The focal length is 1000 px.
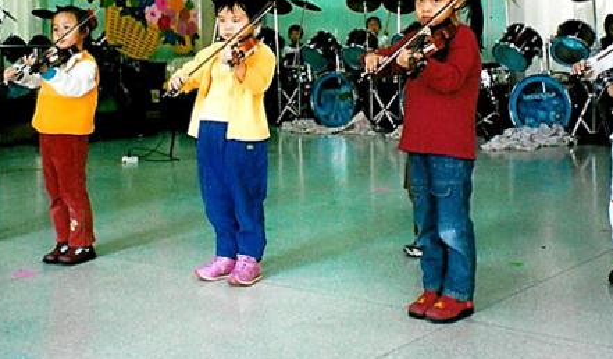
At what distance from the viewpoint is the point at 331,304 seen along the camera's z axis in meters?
3.63

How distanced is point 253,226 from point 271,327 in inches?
27.0

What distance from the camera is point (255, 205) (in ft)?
12.9

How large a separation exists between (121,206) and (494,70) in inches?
202

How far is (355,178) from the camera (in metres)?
6.93

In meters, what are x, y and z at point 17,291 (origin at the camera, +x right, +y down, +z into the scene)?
(-1.12, 0.43, 3.90)

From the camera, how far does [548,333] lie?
3.20 meters

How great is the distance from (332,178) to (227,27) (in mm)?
3240

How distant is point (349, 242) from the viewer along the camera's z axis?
4742 millimetres

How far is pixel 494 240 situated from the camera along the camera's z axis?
471cm

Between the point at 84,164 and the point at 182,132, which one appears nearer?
the point at 84,164

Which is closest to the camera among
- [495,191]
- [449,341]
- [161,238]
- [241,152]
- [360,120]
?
[449,341]

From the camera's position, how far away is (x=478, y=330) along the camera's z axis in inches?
128

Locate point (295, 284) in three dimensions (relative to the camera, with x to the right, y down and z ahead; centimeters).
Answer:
(-4, 41, 394)

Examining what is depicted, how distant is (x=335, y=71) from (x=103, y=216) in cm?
565

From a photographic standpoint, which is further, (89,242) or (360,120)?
(360,120)

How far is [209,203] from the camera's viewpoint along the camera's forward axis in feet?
13.0

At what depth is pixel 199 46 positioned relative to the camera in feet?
40.4

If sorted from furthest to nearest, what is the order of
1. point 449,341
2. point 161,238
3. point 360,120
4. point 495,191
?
1. point 360,120
2. point 495,191
3. point 161,238
4. point 449,341

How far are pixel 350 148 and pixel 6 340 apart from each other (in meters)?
5.97

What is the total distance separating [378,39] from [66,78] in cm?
695

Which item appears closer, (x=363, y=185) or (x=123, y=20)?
(x=363, y=185)

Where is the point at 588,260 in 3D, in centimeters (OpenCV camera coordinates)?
(119, 34, 422)
